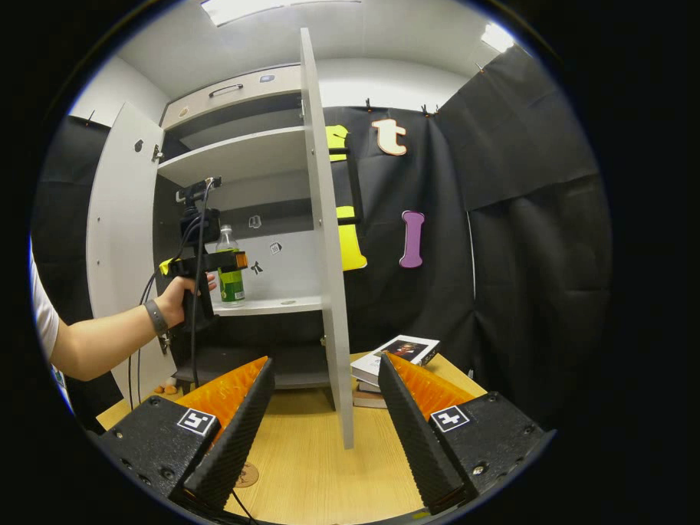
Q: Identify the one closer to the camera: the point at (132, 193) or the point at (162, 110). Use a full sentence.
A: For the point at (132, 193) versus the point at (162, 110), closer to the camera is the point at (132, 193).
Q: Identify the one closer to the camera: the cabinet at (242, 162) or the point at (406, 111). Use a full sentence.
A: For the cabinet at (242, 162) versus the point at (406, 111), closer to the camera is the cabinet at (242, 162).
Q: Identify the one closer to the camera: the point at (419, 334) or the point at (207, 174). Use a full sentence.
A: For the point at (419, 334) versus the point at (207, 174), closer to the camera is the point at (207, 174).
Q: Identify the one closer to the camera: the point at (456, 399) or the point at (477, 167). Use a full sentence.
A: For the point at (456, 399) versus the point at (477, 167), closer to the camera is the point at (456, 399).
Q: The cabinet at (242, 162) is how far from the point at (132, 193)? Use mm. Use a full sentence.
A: The actual distance between the point at (132, 193) and the cabinet at (242, 162) is close to 311 mm.
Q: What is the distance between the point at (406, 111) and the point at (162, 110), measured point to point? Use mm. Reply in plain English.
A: Straight-line distance, the point at (406, 111) to the point at (162, 110): 1333 mm.
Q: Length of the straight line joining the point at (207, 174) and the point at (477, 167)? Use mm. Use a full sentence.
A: A string stretched from the point at (207, 174) to the point at (477, 167) would measure 1333 mm.
